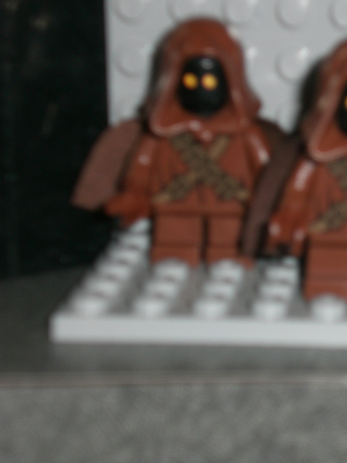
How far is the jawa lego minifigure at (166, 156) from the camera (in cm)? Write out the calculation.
Edge pixels: (238, 44), (123, 224)
Real span ≈ 3.1 cm
Span in the image = √((238 - 123)² + (224 - 44)²) = 214 px
Focal length ≈ 1760 px
Depth = focal length × real span / span in the image = 1760 × 3.1 / 214 = 25.5 cm
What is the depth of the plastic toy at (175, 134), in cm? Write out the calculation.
Edge pixels: (228, 31), (109, 215)
Real span ≈ 3.2 cm
Span in the image = √((228 - 109)² + (215 - 31)²) = 219 px
Depth = focal length × real span / span in the image = 1760 × 3.2 / 219 = 25.7 cm
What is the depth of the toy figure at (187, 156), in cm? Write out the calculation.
Edge pixels: (228, 31), (108, 215)
Real span ≈ 3.2 cm
Span in the image = √((228 - 108)² + (215 - 31)²) = 220 px
Depth = focal length × real span / span in the image = 1760 × 3.2 / 220 = 25.6 cm
